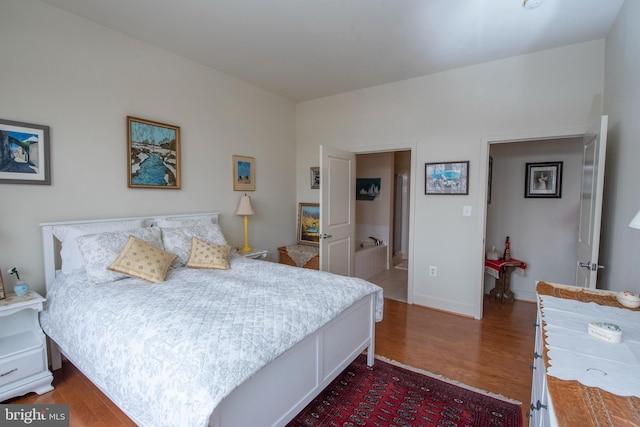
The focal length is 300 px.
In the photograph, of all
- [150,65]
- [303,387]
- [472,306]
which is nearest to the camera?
[303,387]

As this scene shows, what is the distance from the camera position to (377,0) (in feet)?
6.95

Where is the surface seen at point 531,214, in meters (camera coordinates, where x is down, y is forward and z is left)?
(0.01, 3.84, -2.72)

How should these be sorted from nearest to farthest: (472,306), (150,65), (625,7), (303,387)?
1. (303,387)
2. (625,7)
3. (150,65)
4. (472,306)

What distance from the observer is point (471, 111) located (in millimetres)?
3234

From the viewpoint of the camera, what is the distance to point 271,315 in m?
1.58

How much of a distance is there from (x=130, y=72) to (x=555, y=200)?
4.85m

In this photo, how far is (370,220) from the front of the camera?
19.2ft

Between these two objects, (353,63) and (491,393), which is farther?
(353,63)

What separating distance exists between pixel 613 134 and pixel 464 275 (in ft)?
5.97

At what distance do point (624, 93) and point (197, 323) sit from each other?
3017 mm

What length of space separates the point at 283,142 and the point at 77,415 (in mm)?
3562

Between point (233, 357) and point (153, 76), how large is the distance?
2775 millimetres

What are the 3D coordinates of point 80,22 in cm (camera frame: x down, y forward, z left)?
(-151, 237, 190)

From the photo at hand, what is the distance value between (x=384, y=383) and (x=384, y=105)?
3.08 m

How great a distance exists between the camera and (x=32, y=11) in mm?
2139

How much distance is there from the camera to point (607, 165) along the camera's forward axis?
2393 mm

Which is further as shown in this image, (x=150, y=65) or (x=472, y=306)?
(x=472, y=306)

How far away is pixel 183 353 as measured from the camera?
4.08ft

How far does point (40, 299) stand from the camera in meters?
1.98

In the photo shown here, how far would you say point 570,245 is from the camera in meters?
3.61

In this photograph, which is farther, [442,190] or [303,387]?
[442,190]

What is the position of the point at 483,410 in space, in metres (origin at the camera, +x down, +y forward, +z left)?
(1.26, 1.90, -1.04)
